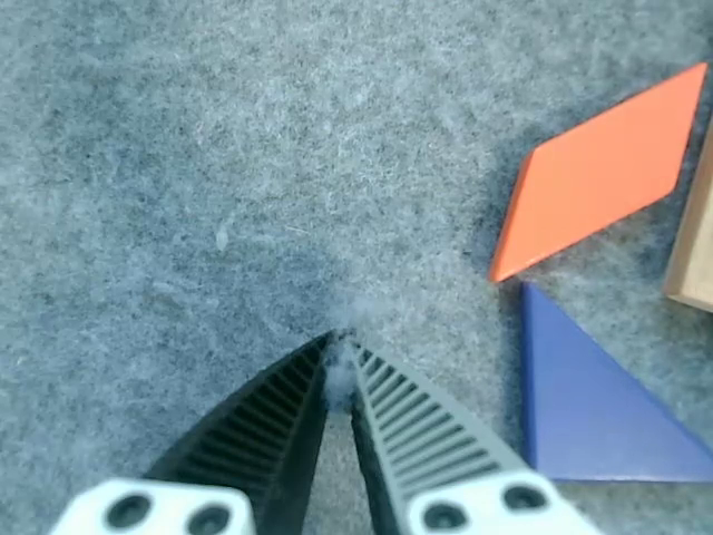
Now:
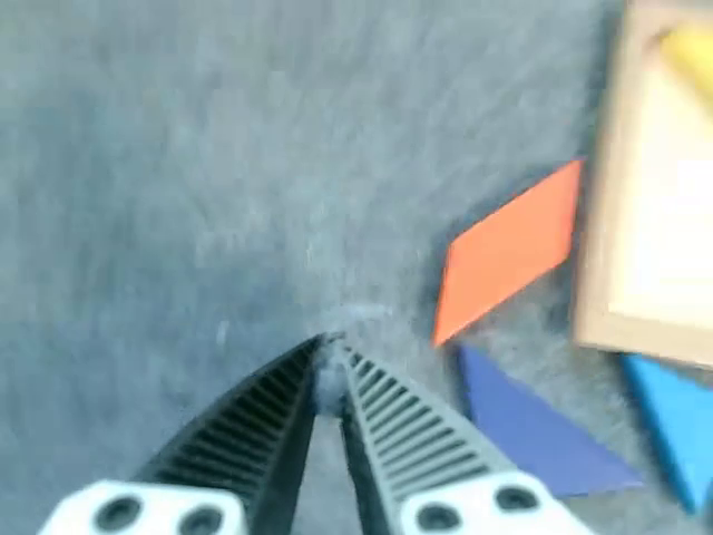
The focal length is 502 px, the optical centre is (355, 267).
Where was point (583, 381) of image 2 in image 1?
[669, 344]
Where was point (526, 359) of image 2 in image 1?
[601, 311]
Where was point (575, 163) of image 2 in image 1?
[701, 65]
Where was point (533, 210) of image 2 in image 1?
[640, 120]
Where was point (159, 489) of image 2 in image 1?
on the gripper
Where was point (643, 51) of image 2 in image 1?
out of view
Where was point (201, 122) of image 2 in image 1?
out of view
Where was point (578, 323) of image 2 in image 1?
[679, 273]
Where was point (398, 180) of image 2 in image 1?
[462, 69]
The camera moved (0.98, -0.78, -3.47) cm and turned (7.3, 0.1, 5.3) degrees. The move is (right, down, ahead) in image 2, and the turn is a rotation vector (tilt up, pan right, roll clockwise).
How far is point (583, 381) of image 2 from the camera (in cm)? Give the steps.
In image 1: (669, 344)
Lens distortion: small
With the camera's turn undone = (669, 344) rotated by (-7.3, -0.1, -5.3) degrees = (684, 380)
Disparity in x = 684 - 583 = 101 px
Pixels from centre = 684 - 355 = 329 px
Depth = (focal length * move right - pixels from centre * move ahead) / disparity = (502 * 0.98 - 329 * (-3.47)) / 101 = (491.96 - (-1141.63)) / 101 = 1633.59 / 101 = 16.2 cm
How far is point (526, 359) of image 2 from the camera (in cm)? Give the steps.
In image 1: (601, 311)
Lens distortion: small
With the camera's turn undone = (601, 311) rotated by (-7.3, -0.1, -5.3) degrees = (610, 353)
Disparity in x = 610 - 526 = 84 px
Pixels from centre = 610 - 355 = 255 px
Depth = (focal length * move right - pixels from centre * move ahead) / disparity = (502 * 0.98 - 255 * (-3.47)) / 84 = (491.96 - (-884.85)) / 84 = 1376.81 / 84 = 16.4 cm
